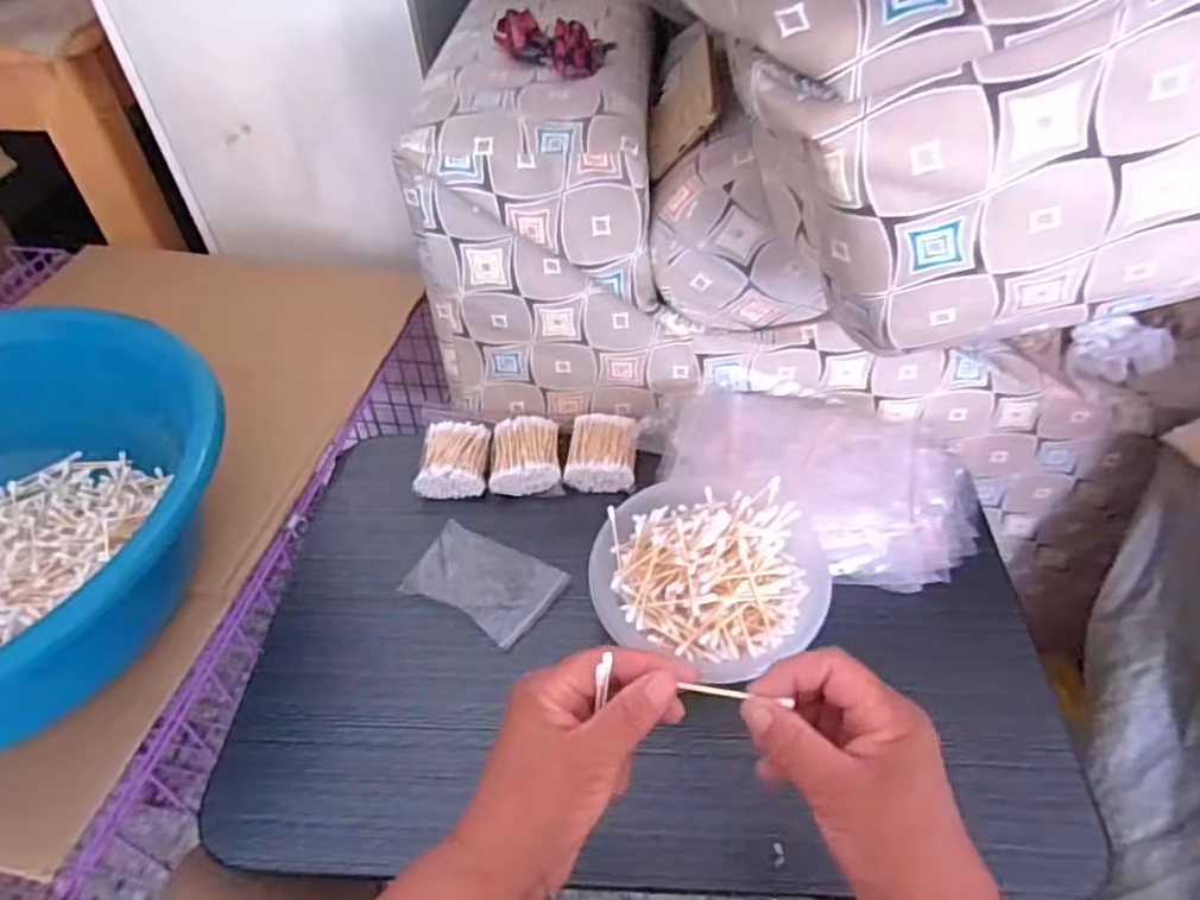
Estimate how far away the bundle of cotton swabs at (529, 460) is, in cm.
69.1
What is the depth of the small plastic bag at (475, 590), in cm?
61.1
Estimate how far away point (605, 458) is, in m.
0.68
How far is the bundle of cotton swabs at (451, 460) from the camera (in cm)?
69.1
